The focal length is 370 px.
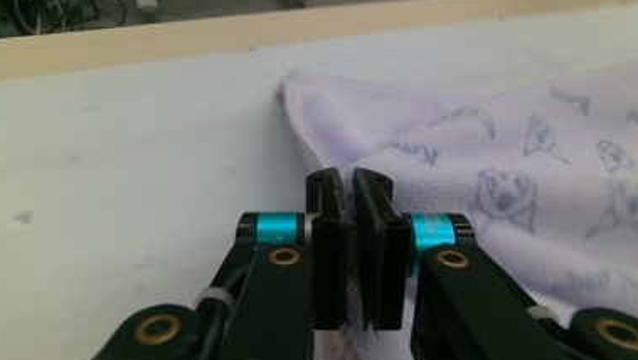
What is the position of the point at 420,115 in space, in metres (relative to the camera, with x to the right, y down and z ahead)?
(0.056, -0.036, 0.205)

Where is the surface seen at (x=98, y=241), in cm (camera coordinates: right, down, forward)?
(-8.5, 2.4, 13.8)

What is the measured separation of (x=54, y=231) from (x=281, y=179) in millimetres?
93

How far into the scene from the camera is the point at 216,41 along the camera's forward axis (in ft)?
0.81

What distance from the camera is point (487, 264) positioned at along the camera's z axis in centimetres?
6.8

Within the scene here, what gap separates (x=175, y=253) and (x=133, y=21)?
1452 mm

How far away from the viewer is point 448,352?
0.223 ft

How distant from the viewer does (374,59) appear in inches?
9.30

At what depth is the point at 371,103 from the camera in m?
0.20

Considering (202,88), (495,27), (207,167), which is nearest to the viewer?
(207,167)

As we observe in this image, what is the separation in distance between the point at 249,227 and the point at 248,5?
160.7cm

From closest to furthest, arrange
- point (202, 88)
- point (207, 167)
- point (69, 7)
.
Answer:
point (207, 167), point (202, 88), point (69, 7)

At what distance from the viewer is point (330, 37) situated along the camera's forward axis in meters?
0.26

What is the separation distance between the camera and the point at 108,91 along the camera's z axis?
0.19 meters

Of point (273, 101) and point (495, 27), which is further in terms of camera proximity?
point (495, 27)

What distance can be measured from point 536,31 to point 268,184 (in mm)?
259

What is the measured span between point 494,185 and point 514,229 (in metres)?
0.02

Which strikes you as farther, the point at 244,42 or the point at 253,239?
the point at 244,42

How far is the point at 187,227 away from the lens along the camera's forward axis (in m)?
0.15

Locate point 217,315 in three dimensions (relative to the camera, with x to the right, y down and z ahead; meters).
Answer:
(-0.017, 0.023, 0.060)

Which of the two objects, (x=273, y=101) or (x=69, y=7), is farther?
(x=69, y=7)

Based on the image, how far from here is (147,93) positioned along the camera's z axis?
190 mm

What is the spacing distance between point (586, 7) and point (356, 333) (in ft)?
1.35
